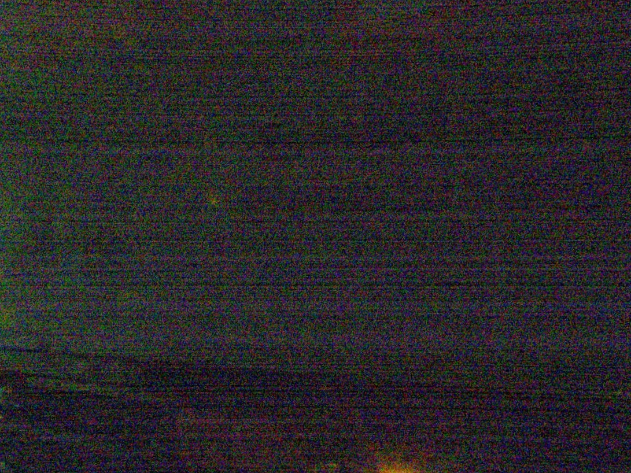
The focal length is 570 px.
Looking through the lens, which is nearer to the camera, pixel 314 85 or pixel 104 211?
pixel 314 85

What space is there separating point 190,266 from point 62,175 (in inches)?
31.9

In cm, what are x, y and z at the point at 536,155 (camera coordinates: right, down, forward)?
(56, -20, 153)

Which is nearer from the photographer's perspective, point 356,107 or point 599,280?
point 599,280

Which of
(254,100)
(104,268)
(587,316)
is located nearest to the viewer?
(587,316)

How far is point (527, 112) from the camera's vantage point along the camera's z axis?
5.13ft

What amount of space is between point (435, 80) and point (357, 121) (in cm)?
39

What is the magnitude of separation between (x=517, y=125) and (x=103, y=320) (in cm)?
168

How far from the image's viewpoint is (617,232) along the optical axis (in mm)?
1466

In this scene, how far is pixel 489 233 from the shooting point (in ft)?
5.13

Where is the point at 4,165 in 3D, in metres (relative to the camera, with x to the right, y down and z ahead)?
(-1.48, -0.33, 2.61)

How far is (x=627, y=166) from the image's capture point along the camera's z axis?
1.45 m

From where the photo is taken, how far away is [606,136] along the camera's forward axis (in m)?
1.50

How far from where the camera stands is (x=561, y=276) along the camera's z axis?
1.48m

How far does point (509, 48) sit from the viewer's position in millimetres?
1508

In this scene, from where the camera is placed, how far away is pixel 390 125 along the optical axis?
192cm

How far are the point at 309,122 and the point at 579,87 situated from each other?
0.72 meters

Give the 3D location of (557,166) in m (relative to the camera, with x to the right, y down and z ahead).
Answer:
(0.63, -0.17, 1.58)

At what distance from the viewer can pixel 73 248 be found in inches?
94.5

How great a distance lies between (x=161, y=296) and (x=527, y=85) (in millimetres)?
1399

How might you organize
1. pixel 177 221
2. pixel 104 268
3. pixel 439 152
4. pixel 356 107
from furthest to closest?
pixel 104 268 > pixel 177 221 > pixel 356 107 > pixel 439 152

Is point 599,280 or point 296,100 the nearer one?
point 599,280

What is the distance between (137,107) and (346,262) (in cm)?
112
